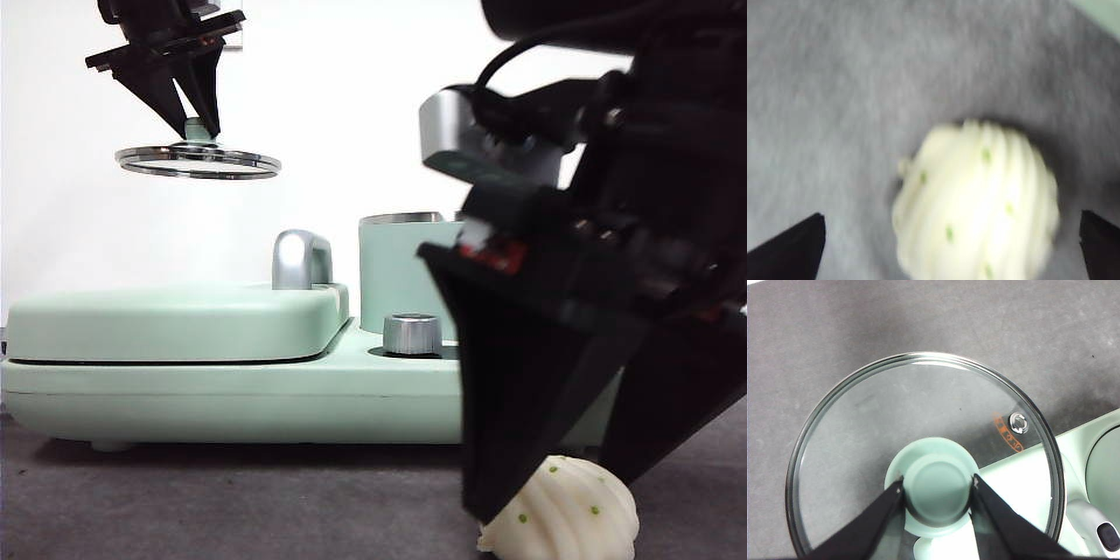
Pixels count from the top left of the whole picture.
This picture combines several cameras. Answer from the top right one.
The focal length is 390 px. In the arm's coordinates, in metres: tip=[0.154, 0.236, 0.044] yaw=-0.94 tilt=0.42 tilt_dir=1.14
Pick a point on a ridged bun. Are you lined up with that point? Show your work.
Ridged bun: pixel (976, 213)
Going straight down, the gripper lands at: (955, 225)
Error right in the picture ≈ 0.007 m
Error up in the picture ≈ 0.006 m
Picture right, in the arm's axes = (cos(yaw), sin(yaw)) = (cos(-0.94), sin(-0.94)) = (0.590, -0.808)
Picture up, in the arm's axes = (-sin(yaw), cos(yaw)) = (0.808, 0.590)
Move = error right × picture right + error up × picture up = 0.007 × (0.590, -0.808) + 0.006 × (0.808, 0.590) = (0.009, -0.002) m
Goal = tip + move = (0.154, 0.236) + (0.009, -0.002) = (0.163, 0.234) m
Distance to move = √(0.009² + (-0.002)²) = 0.009 m
Lined up (within 0.02 m)? 0.009 < 0.02, so yes
